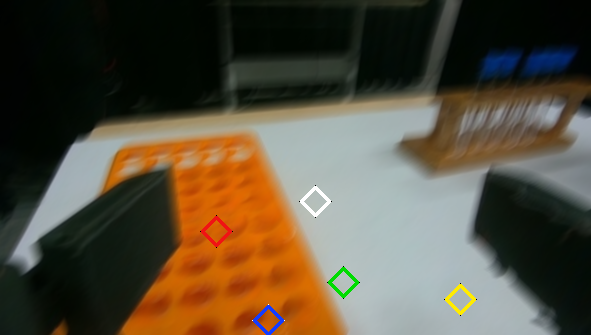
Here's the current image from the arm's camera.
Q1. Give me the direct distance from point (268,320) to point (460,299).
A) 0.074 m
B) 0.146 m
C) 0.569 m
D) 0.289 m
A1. B)

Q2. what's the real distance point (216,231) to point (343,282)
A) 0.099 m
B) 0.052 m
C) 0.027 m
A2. A)

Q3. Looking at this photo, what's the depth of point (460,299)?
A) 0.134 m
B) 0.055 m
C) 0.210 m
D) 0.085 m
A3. C)

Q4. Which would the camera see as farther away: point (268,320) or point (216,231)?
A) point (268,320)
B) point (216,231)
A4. B)

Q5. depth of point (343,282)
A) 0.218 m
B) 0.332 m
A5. A)

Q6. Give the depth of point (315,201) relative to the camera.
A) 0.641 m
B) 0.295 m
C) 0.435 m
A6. B)

